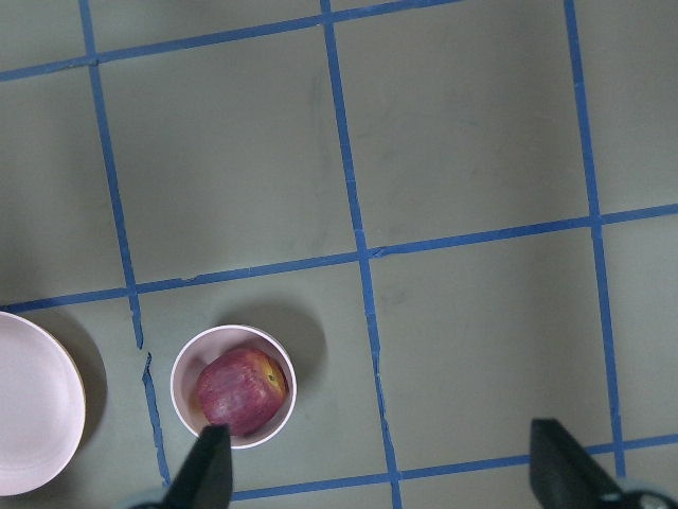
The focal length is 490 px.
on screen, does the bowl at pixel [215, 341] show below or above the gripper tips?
Above.
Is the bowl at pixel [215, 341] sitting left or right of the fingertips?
Left.
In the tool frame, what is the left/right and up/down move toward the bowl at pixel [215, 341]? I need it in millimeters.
145 millimeters to the left, 67 millimeters down.
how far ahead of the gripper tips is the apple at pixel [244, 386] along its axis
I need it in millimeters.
296 millimeters.
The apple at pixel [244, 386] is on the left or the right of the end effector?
Left.
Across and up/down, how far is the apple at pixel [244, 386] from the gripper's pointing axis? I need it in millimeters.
106 millimeters to the left, 97 millimeters down.
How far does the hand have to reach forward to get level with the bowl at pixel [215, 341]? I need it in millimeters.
342 millimeters.
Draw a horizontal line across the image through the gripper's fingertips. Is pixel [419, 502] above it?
No.
